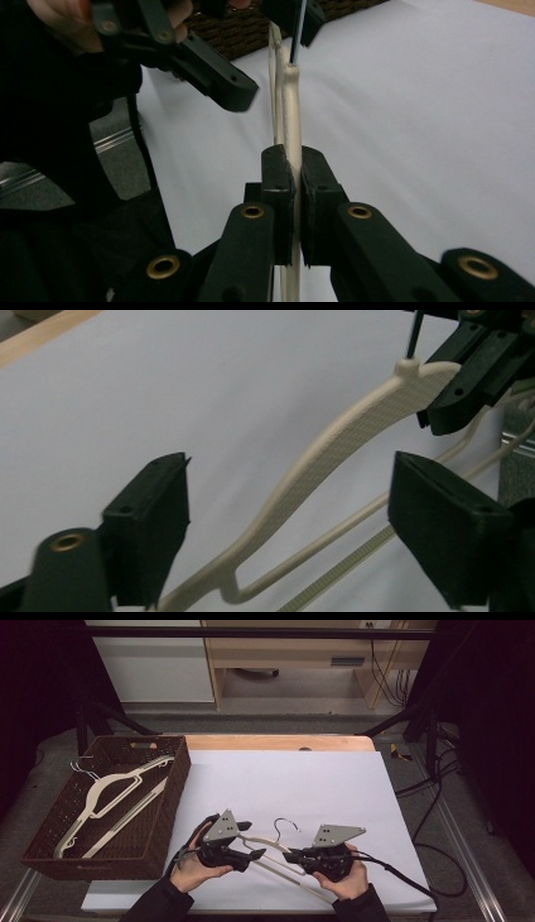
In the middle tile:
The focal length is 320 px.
The surface at 28,530 vs the surface at 462,420, which is nearer the lens? Answer in a sentence.
The nearer one is the surface at 462,420.

Tell me how far it is between the surface at 462,420 and the surface at 456,361. Give it in meters. Tell me briefly.
Close to 0.025 m.

What distance separates the surface at 446,546 from the surface at 506,574? Give it in meters. Answer in a sentence.
They're about 0.012 m apart.

Estimate the distance from the camera to the surface at 456,336. Give it in meters. Tell me briefly.
Depth: 0.143 m.

Please verify whether the lens is less than 0.1 m from the surface at 446,546. (Y/N)
Y

Please determine whether the surface at 456,361 is closer to the camera than the surface at 506,574. (Y/N)
N

